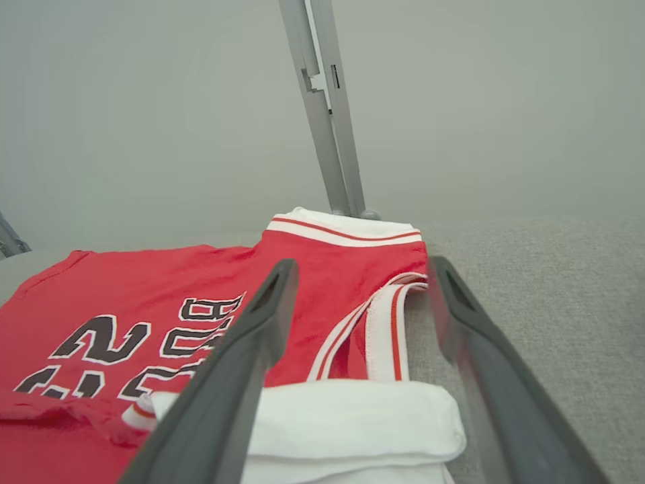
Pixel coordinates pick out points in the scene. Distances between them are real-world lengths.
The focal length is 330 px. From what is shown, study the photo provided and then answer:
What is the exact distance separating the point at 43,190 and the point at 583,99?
1.198 meters

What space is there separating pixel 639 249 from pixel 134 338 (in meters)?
0.387

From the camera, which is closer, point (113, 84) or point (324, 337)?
point (324, 337)

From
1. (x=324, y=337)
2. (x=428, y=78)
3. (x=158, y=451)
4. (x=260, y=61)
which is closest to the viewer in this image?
(x=158, y=451)

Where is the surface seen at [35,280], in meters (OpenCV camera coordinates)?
(-0.313, 0.042, 0.377)

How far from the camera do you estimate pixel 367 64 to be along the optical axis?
51.3cm

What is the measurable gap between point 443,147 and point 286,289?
1.728ft

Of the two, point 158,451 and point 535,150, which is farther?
point 535,150

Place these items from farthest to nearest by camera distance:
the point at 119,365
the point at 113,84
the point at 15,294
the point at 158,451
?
the point at 113,84
the point at 15,294
the point at 119,365
the point at 158,451

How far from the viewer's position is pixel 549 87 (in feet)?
1.484

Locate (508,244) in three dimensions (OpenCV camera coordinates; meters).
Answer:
(0.159, 0.002, 0.270)

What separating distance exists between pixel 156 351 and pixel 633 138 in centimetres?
66.7

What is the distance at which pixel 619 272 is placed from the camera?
211 millimetres

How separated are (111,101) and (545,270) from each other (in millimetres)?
809

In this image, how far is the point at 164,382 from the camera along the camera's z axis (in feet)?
0.682

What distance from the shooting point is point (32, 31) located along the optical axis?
2.132 ft

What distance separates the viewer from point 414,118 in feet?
1.753

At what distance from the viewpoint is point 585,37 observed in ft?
1.338

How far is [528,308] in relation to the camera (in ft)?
0.662

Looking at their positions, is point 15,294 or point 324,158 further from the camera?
point 324,158

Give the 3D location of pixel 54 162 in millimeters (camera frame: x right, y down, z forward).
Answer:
(-646, -192, 828)

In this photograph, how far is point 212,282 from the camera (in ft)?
0.996

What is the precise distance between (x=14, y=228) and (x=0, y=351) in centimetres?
98.5
